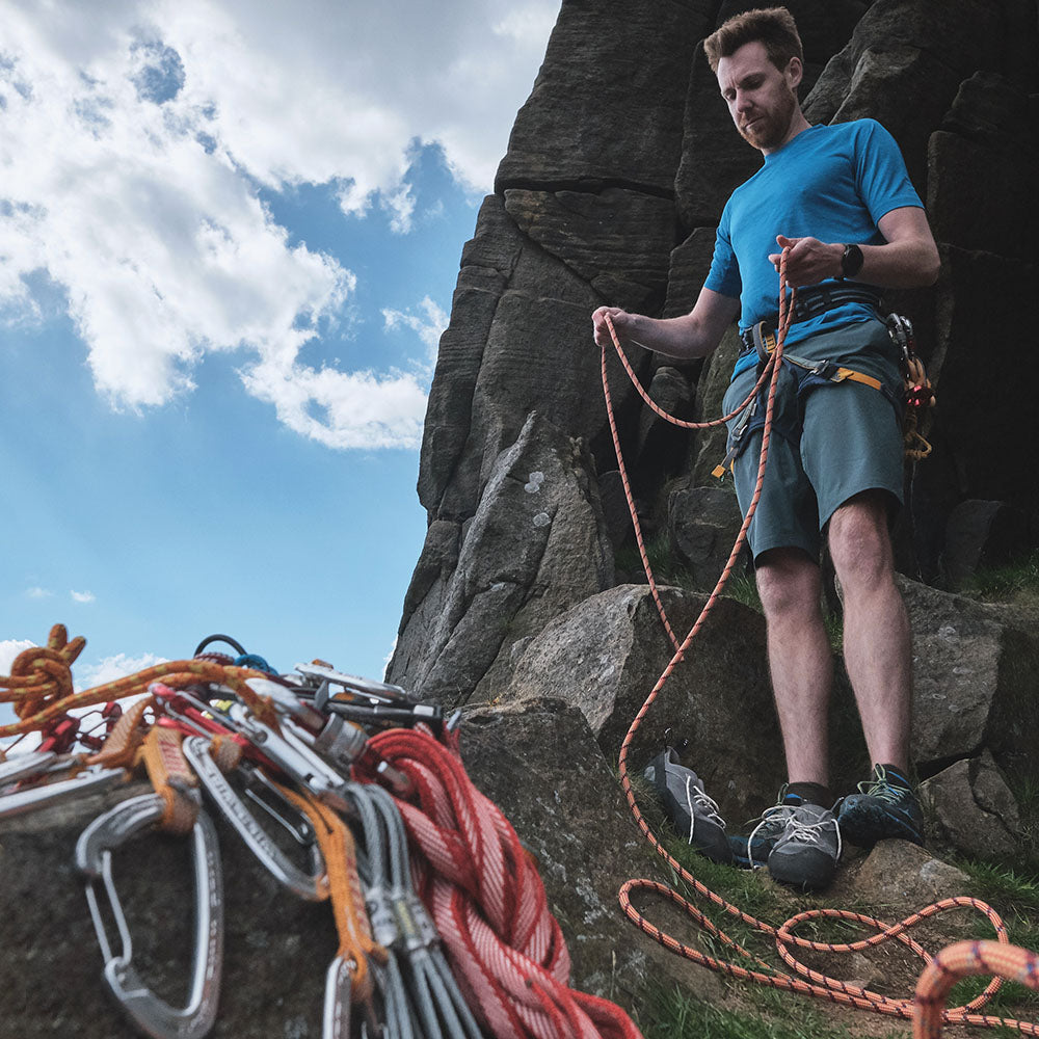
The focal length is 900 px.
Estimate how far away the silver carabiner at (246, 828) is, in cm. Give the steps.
Edges: (182, 751), (328, 894)
Real size ≈ 30.0 cm
Size in the image = sqrt((328 - 182)^2 + (894 - 751)^2) = 204 px
Distance from the camera = focal length * real size / size in the image = 900 * 30.0 / 204 = 132.4 cm
